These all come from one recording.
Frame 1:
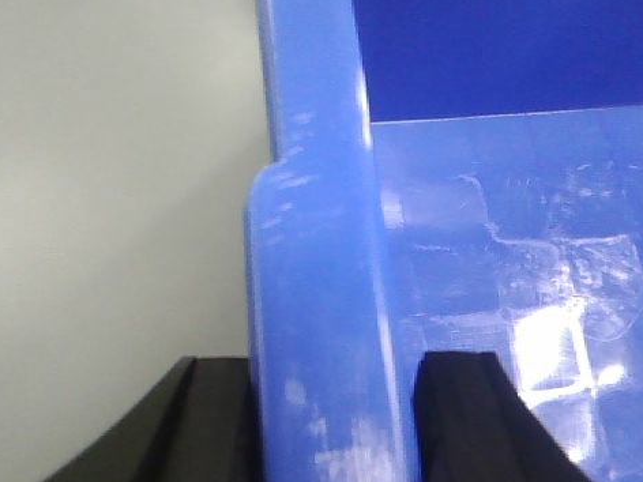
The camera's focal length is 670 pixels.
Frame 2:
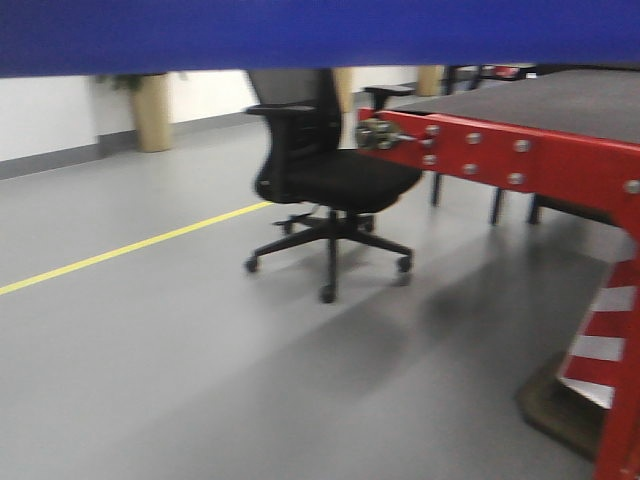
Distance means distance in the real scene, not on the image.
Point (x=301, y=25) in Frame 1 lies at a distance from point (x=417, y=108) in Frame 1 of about 7.5 inches.
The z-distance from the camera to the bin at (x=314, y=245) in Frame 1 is 4.3 inches.
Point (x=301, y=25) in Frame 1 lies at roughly 4.7 inches from the camera.
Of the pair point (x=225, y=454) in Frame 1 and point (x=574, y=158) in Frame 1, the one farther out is point (x=574, y=158) in Frame 1.
